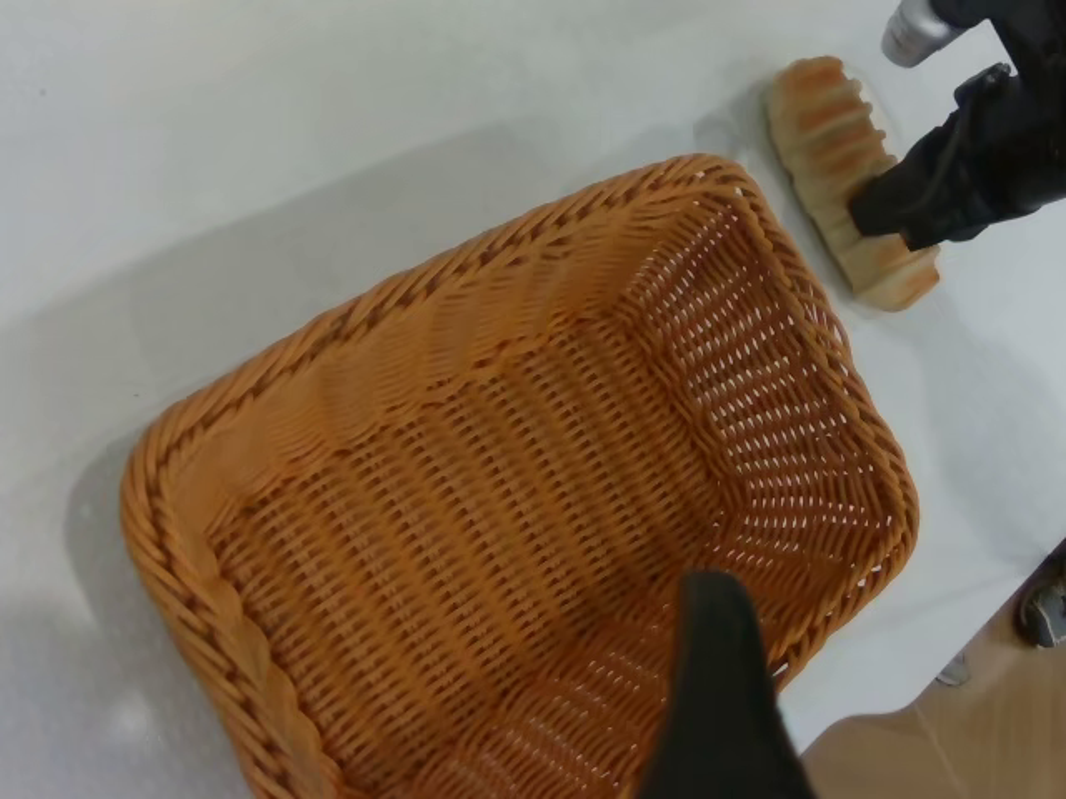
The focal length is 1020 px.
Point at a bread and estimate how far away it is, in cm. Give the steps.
Location: (825, 125)
Endpoints: (794, 64), (907, 307)
Size in the image = sqrt((907 - 794)**2 + (307 - 64)**2) = 268 px
Physical size ~ 15.2 cm
Depth = focal length * physical size / size in the image = 1020 * 15.2 / 268 = 57.9 cm
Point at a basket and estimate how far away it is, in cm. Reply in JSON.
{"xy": [500, 268], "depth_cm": 38.9}
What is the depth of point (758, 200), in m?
0.44
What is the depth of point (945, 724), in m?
1.82
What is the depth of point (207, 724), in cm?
38.3
